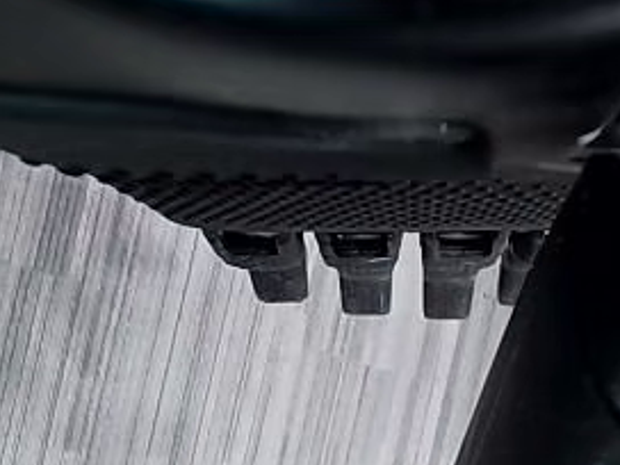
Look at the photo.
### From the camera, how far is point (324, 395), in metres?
0.938 m

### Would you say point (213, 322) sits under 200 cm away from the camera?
yep

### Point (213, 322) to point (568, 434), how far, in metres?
0.771 m

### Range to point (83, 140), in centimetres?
7.2 cm

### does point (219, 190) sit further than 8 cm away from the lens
yep

